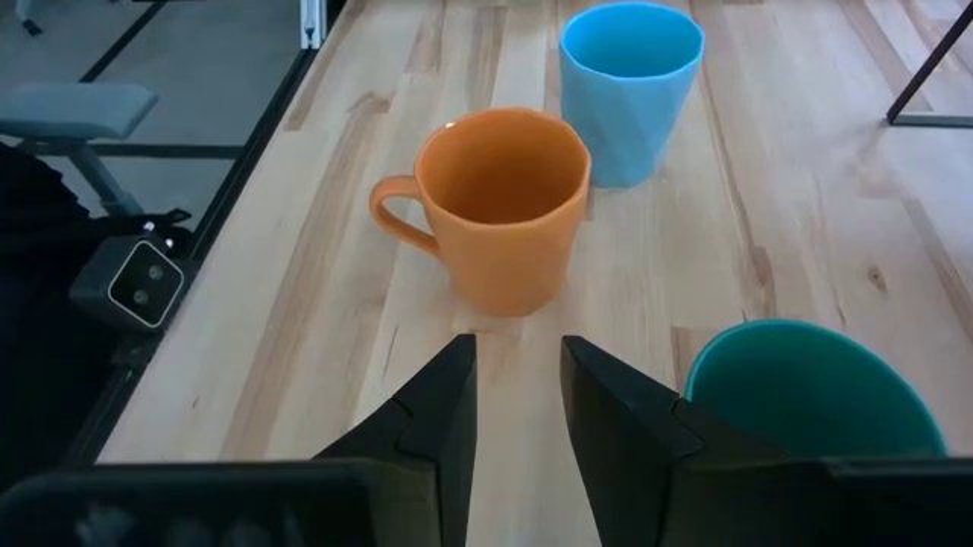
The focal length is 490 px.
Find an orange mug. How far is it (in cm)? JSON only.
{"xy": [497, 184], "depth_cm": 29.4}
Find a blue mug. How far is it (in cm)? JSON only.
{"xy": [633, 43], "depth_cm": 33.2}
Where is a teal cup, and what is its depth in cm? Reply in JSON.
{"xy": [785, 377], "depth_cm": 19.3}
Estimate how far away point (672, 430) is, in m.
0.066
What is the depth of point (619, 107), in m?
0.295
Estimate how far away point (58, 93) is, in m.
0.586
